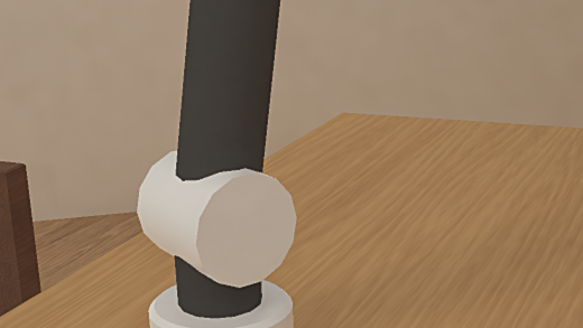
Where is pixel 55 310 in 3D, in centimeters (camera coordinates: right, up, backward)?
(-18.3, -11.4, -77.0)

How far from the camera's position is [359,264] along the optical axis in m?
0.84

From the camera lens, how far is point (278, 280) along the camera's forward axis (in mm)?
815

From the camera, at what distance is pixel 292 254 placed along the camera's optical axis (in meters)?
0.87

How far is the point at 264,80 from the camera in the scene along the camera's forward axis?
2.106 feet

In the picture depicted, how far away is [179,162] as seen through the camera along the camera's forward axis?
65.5 centimetres

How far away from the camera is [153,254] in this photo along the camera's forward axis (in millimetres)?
880

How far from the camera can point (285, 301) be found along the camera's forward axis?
688 mm

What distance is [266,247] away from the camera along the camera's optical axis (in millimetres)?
654

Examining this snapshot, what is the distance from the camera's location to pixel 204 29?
2.066 ft
